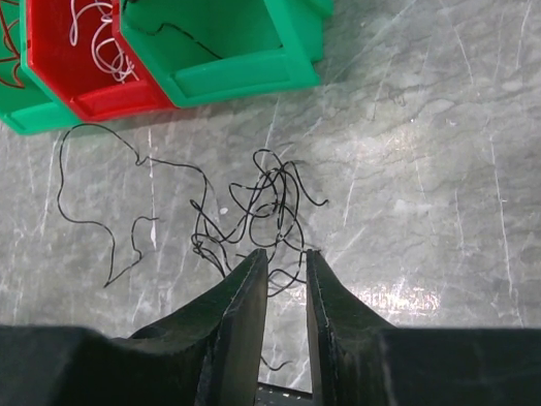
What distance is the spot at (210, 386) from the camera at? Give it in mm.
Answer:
approx. 74 mm
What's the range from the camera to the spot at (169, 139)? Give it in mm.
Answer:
approx. 366 mm
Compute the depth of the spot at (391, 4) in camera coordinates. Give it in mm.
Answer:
approx. 250 mm
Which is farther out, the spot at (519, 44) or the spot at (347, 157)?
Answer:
the spot at (347, 157)
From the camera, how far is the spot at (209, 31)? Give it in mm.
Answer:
approx. 325 mm
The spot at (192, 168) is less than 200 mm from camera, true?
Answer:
no
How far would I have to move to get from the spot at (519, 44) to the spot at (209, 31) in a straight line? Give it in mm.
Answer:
approx. 222 mm
